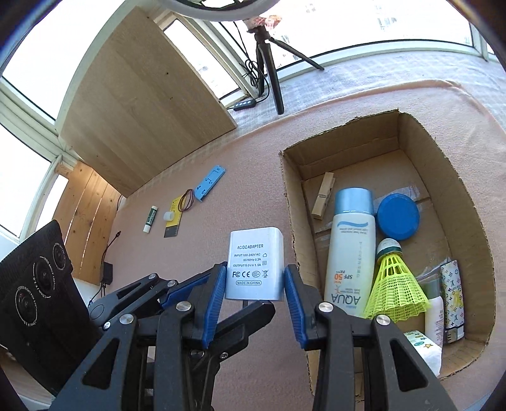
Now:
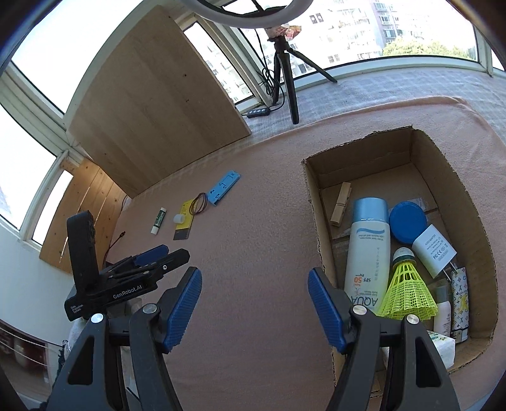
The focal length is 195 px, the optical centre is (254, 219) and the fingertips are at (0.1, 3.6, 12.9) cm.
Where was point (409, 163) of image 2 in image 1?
[398, 150]
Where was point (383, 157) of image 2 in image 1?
[369, 144]
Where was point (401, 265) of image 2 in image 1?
[385, 259]
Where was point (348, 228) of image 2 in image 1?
[330, 221]
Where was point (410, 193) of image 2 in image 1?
[400, 182]
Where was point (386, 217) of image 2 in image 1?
[370, 208]
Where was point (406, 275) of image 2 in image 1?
[390, 269]
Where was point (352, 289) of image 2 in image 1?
[333, 287]
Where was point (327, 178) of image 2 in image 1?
[309, 168]
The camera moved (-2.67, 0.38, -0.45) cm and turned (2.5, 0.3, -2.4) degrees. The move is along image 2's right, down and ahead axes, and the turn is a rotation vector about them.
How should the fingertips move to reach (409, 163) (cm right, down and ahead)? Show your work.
Match in image 1: (398, 150)
Lens distortion: too large to triangulate
Estimated depth: about 20.2 cm
Right of the camera: about 21.9 cm
Down from the camera: about -7.8 cm
Offset = (right, down, depth) - fingertips = (21.9, -7.8, 20.2) - (0.1, 3.6, 12.9) = (21.8, -11.4, 7.3) cm
Would closing now pinch that exact spot? no
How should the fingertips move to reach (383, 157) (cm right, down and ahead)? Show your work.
Match in image 1: (369, 144)
Lens distortion: too large to triangulate
Estimated depth: about 20.7 cm
Right of the camera: about 17.1 cm
Down from the camera: about -8.1 cm
Offset = (right, down, depth) - fingertips = (17.1, -8.1, 20.7) - (0.1, 3.6, 12.9) = (17.0, -11.7, 7.8) cm
Would closing now pinch that exact spot? no
